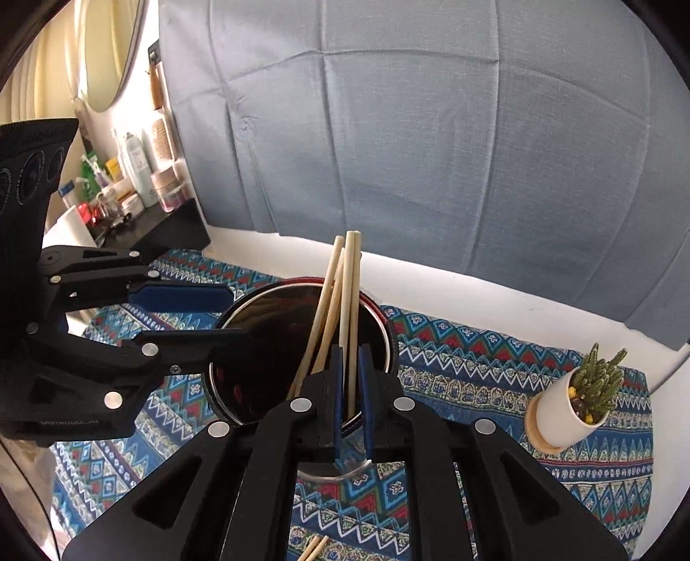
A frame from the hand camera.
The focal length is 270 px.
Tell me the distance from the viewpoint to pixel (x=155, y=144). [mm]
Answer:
Depth: 444 millimeters.
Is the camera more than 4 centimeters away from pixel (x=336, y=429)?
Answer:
Yes.
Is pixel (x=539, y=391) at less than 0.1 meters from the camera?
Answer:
No.
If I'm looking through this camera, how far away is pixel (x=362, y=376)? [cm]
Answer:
Maybe 9.7 centimeters.
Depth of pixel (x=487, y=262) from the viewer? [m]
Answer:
0.343 meters from the camera.
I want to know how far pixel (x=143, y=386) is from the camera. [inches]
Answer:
Its depth is about 2.8 inches.
